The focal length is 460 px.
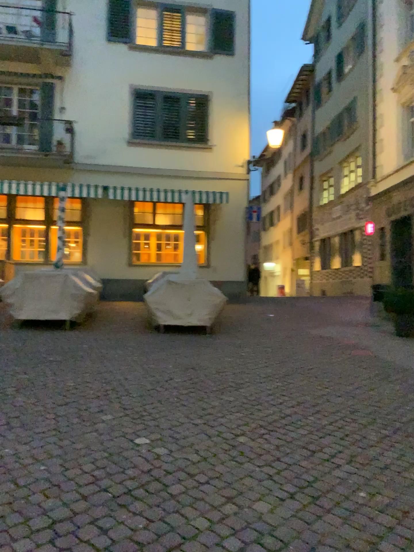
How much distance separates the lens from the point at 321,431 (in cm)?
363

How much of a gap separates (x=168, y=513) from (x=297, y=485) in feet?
2.74

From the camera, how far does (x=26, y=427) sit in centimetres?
343

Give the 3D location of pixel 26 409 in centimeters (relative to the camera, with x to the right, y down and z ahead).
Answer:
(-148, 115, 377)

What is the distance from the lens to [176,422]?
3.68 meters

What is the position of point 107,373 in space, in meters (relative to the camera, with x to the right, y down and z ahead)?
(-1.04, 1.09, 4.87)

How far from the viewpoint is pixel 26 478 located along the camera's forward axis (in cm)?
269

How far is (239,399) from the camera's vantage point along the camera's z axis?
14.3 ft

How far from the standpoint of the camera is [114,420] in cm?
364

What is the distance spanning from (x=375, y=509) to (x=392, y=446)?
94cm

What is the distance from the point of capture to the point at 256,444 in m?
3.35

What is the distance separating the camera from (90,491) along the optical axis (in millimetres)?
2600

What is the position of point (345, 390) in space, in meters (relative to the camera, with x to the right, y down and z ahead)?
(1.43, 1.24, 4.72)

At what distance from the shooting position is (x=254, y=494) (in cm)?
266
